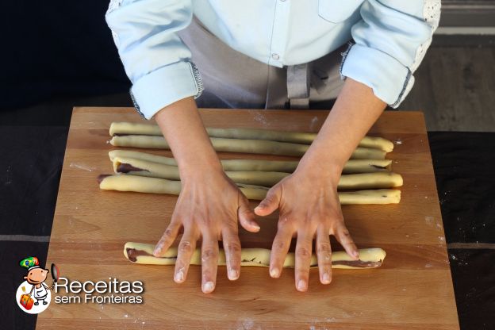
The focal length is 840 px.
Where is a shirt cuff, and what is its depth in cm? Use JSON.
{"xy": [166, 87], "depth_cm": 118.8}
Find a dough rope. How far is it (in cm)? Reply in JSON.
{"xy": [246, 189], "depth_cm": 127.3}
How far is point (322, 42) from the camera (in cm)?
127.5
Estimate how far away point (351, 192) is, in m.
1.28
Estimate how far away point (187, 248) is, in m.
1.16
